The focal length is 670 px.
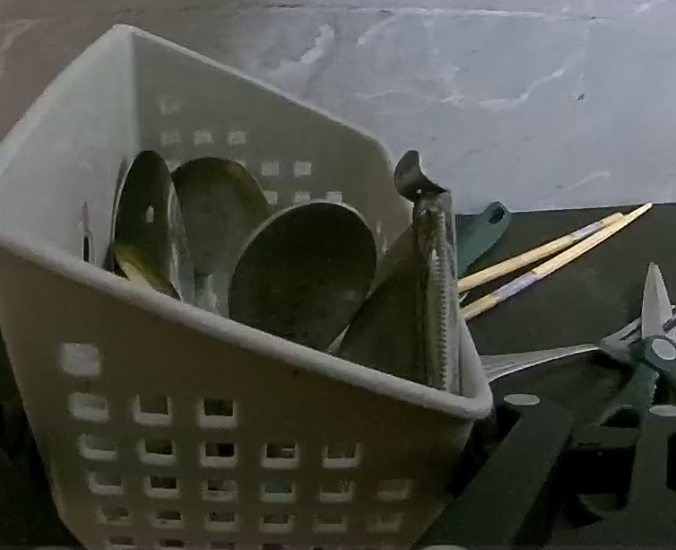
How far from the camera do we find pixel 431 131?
1.370ft

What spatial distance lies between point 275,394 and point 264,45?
1.007ft

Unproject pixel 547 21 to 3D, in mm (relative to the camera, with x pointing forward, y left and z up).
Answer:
(393, -139, 158)

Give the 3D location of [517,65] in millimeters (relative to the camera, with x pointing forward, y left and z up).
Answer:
(406, -119, 131)

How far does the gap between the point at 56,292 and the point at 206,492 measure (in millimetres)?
45

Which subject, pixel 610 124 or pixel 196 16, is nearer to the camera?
pixel 196 16

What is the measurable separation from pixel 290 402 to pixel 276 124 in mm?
101

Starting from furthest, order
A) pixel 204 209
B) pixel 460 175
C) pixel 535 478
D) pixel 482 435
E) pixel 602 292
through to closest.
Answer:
1. pixel 460 175
2. pixel 602 292
3. pixel 204 209
4. pixel 482 435
5. pixel 535 478

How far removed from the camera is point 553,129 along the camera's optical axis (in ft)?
1.437

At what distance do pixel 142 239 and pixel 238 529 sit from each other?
2.96 inches

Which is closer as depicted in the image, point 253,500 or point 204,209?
point 253,500

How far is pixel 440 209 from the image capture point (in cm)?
15.0

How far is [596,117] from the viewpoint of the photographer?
0.441 m

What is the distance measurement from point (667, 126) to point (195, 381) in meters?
0.473

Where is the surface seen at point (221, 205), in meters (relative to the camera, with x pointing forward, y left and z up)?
(0.174, 0.031, 0.018)

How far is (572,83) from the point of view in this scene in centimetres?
42.2

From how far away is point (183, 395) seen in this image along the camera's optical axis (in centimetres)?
9.6

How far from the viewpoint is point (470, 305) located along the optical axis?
35.9 cm

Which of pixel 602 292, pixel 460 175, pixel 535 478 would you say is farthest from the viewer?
pixel 460 175

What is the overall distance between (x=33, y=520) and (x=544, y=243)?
0.399 metres

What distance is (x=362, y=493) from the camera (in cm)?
11.0

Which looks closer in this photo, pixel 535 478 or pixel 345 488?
pixel 535 478

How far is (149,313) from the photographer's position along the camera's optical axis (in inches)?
3.45
